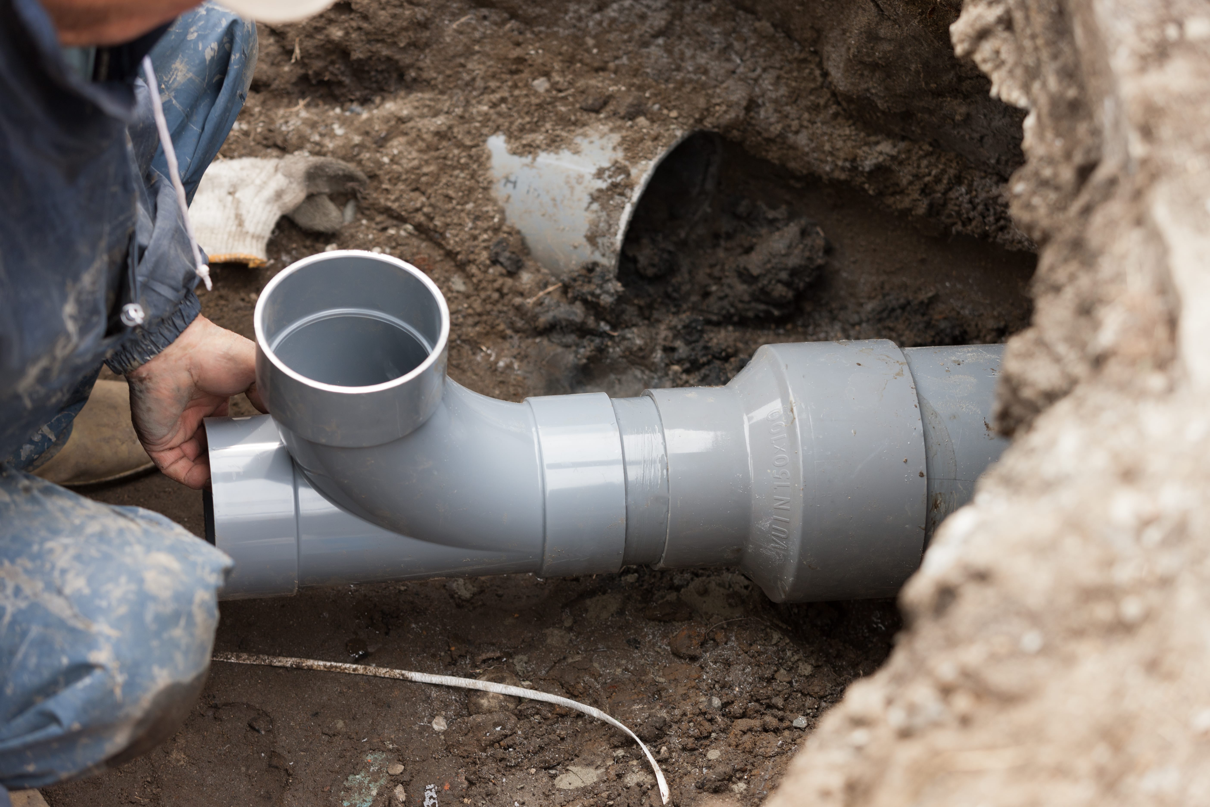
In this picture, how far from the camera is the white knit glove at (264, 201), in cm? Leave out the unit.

102.5

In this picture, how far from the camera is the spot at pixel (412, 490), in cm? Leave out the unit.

75.7

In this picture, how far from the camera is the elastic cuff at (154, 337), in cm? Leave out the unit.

78.3

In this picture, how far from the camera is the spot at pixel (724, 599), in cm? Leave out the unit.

92.9

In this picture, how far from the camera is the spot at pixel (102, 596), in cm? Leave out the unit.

65.2

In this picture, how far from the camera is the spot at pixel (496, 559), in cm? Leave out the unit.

80.3

